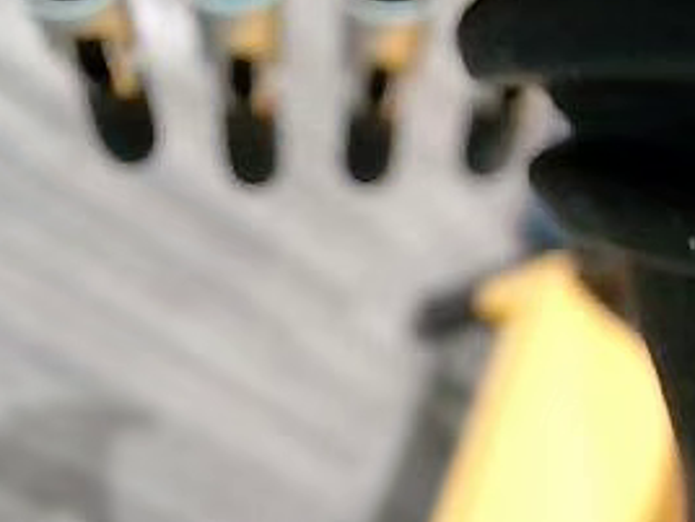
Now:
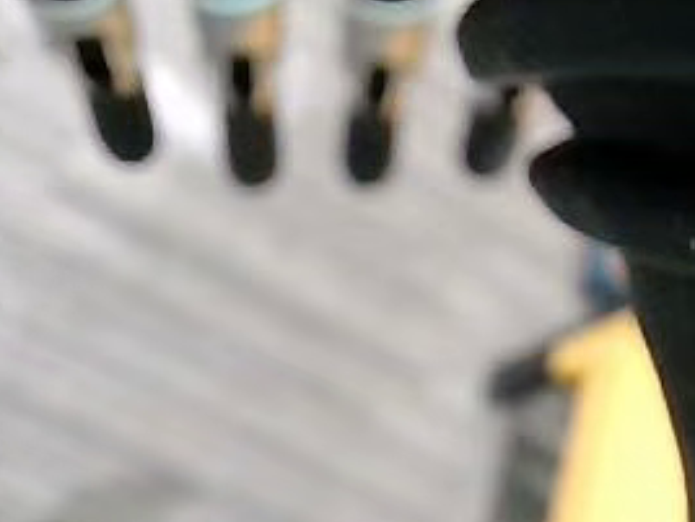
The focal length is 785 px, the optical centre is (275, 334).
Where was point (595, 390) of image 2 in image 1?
[516, 330]
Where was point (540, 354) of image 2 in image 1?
[469, 291]
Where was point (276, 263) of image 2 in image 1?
[208, 167]
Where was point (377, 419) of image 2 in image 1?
[298, 340]
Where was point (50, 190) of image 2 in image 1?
out of view
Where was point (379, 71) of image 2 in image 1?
on the gripper
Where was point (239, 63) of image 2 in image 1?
on the gripper
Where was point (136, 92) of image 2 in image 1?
on the gripper
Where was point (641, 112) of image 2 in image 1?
on the gripper
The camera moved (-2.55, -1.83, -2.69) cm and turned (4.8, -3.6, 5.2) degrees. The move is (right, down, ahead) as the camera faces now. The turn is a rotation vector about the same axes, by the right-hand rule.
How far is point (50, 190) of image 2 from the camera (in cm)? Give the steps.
Same point in image 1: out of view, so can't triangulate
Depth ≈ 64.2 cm
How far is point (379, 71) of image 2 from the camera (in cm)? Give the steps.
Same point in image 1: it moves with the camera, so can't triangulate
Depth ≈ 14.3 cm
